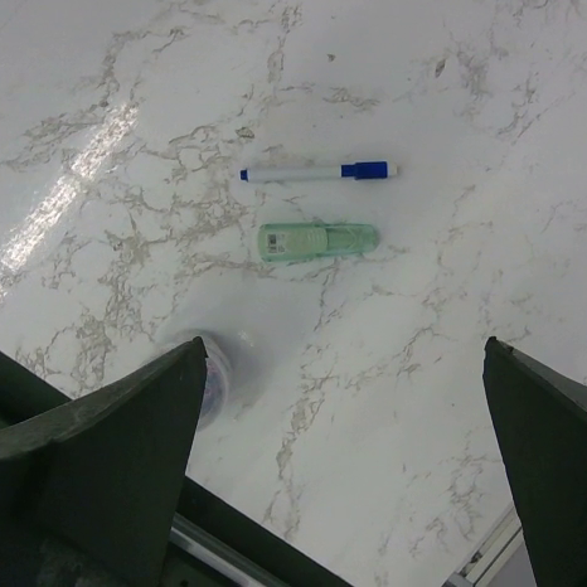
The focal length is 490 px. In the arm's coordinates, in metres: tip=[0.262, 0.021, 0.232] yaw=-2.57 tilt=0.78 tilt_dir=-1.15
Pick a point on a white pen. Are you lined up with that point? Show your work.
White pen: pixel (374, 170)
Where the gripper would land if it went straight down: (301, 286)
Gap right in the image ≈ 0.053 m
Gap up in the image ≈ 0.084 m
Image right, in the arm's axes = (cos(yaw), sin(yaw)) = (cos(-2.57), sin(-2.57)) = (-0.841, -0.541)
Image up, in the arm's axes = (-sin(yaw), cos(yaw)) = (0.541, -0.841)
Move = gap right × image right + gap up × image up = 0.053 × (-0.841, -0.541) + 0.084 × (0.541, -0.841) = (0.001, -0.099) m
Target = tip + move = (0.262, 0.021) + (0.001, -0.099) = (0.263, -0.078) m
Distance to move = √(0.001² + (-0.099)²) = 0.099 m
Lined up (within 0.02 m)? 0.099 ≥ 0.02, so no
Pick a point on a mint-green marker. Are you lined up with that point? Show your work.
Mint-green marker: pixel (282, 241)
Where the gripper would land if it went straight down: (301, 286)
Gap right in the image ≈ -0.013 m
Gap up in the image ≈ 0.035 m
Image right, in the arm's axes = (cos(yaw), sin(yaw)) = (cos(-2.57), sin(-2.57)) = (-0.841, -0.541)
Image up, in the arm's axes = (-sin(yaw), cos(yaw)) = (0.541, -0.841)
Move = gap right × image right + gap up × image up = -0.013 × (-0.841, -0.541) + 0.035 × (0.541, -0.841) = (0.030, -0.022) m
Target = tip + move = (0.262, 0.021) + (0.030, -0.022) = (0.292, -0.001) m
Distance to move = √(0.030² + (-0.022)²) = 0.037 m
Lined up (within 0.02 m)? 0.037 ≥ 0.02, so no
